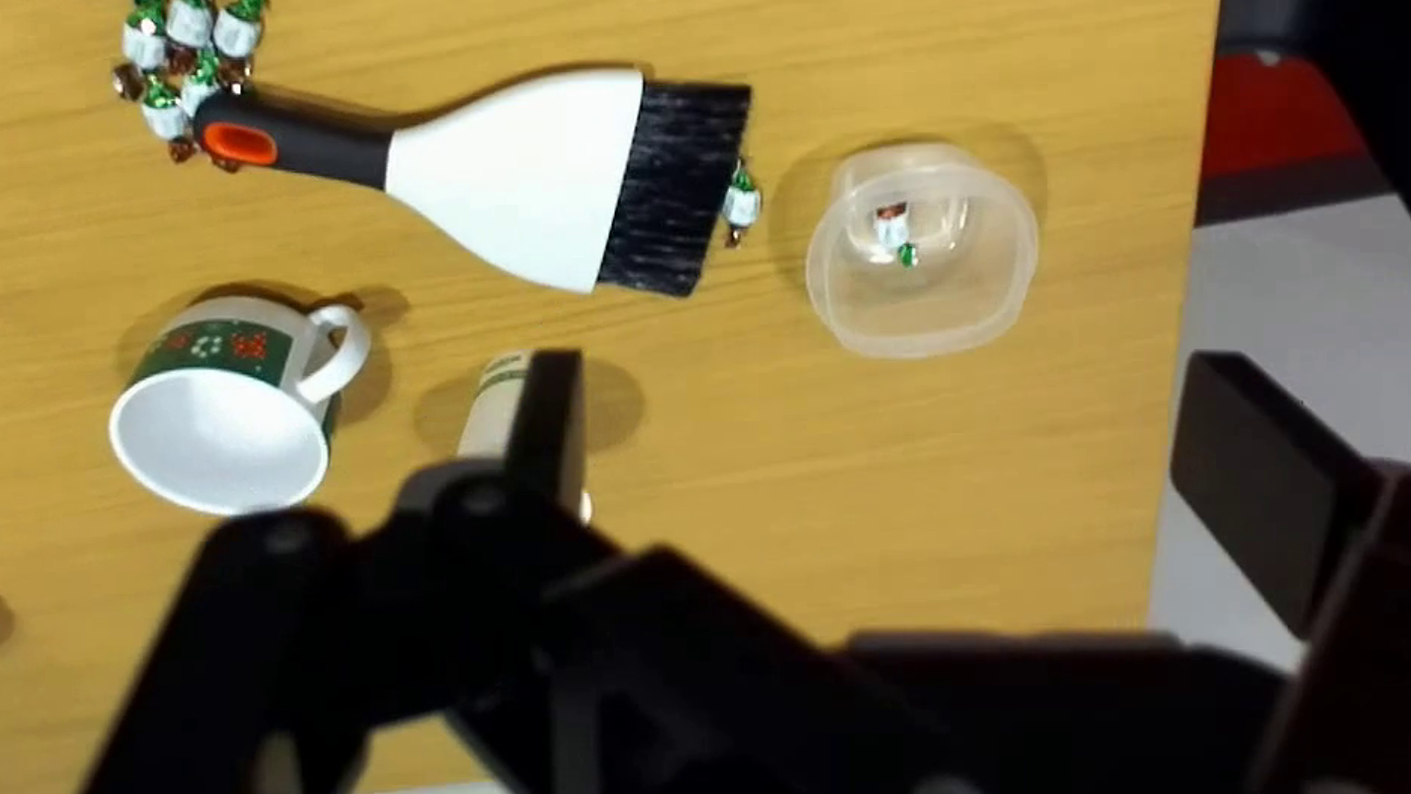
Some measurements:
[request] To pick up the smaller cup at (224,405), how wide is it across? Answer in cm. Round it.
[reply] 11 cm.
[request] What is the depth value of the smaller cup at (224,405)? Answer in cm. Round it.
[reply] 71 cm.
